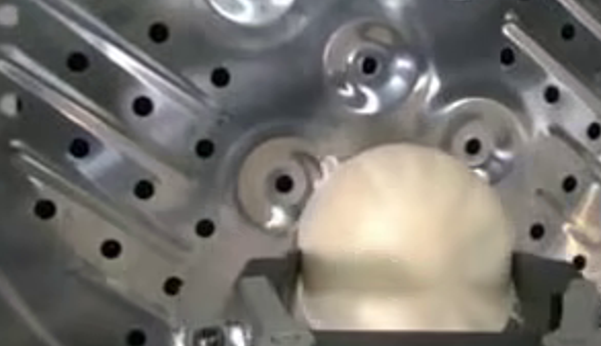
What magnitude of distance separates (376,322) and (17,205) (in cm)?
12.2

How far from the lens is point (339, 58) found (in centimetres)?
23.3

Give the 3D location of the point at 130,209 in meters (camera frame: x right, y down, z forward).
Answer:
(-0.056, 0.012, 0.234)

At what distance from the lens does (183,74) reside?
0.227 m

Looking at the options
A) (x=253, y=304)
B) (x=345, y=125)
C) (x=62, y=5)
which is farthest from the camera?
(x=345, y=125)

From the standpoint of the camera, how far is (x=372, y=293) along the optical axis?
0.228m

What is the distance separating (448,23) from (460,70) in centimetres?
1.8

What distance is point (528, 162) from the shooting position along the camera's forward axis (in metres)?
0.253

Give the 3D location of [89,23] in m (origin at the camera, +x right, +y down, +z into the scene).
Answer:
(-0.067, -0.048, 0.219)

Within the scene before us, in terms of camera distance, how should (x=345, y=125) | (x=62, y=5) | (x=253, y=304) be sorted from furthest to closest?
(x=345, y=125)
(x=62, y=5)
(x=253, y=304)

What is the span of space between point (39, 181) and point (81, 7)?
58mm

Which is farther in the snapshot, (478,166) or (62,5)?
(478,166)

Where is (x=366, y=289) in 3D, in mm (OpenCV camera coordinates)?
(23, 39, 229)

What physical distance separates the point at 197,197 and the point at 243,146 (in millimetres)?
23

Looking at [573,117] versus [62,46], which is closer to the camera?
[62,46]

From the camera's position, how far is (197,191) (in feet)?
0.774

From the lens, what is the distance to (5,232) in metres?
0.225

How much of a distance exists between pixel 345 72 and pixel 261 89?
0.098 ft

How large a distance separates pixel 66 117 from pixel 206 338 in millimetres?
100

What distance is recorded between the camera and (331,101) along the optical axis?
23.6 cm

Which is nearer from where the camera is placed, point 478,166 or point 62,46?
point 62,46

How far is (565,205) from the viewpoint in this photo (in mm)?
259

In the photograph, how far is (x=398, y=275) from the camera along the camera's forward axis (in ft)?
0.736
